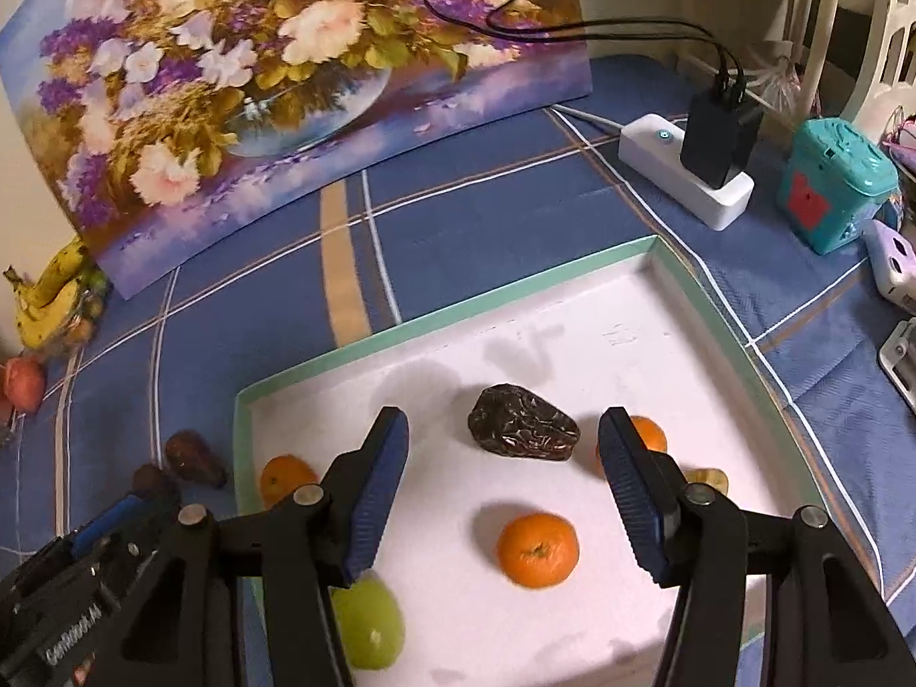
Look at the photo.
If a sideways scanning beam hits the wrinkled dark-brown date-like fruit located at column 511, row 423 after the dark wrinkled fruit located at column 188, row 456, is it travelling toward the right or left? Right
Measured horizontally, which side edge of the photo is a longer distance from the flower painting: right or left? Right
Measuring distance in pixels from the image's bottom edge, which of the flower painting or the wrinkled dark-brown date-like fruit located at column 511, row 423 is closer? The wrinkled dark-brown date-like fruit
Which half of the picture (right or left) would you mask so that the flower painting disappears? Left
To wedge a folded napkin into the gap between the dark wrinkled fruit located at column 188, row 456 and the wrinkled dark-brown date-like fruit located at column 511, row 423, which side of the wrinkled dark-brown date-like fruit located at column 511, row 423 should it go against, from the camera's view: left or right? Left
